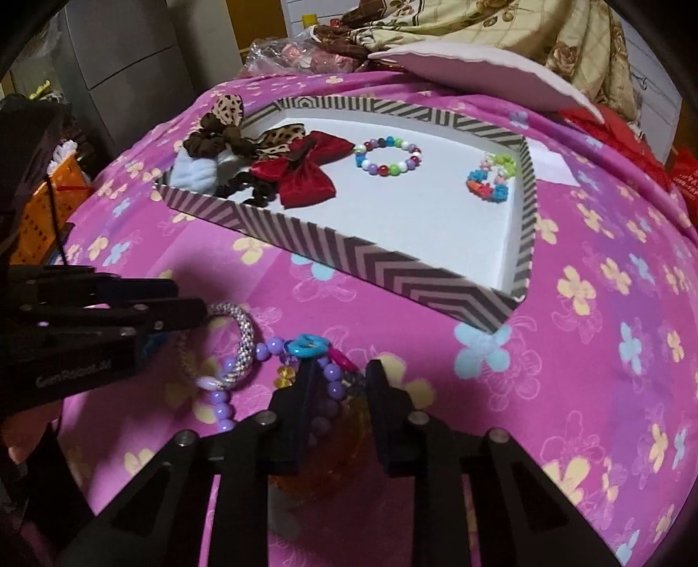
For the log: distance between pixel 371,169 and pixel 277,263?
[A] 19 cm
[B] 12 cm
[B] 12 cm

How distant is pixel 266,97 from pixel 441,309?
[A] 59 cm
[B] 40 cm
[A] 59 cm

Pick the nearer of pixel 266,97 and pixel 519,287.
[A] pixel 519,287
[B] pixel 266,97
[A] pixel 519,287

Work out how far pixel 167,374 is from the camera's viewpoint.
[A] 4 cm
[B] 27 cm
[C] 7 cm
[D] 14 cm
[D] 14 cm

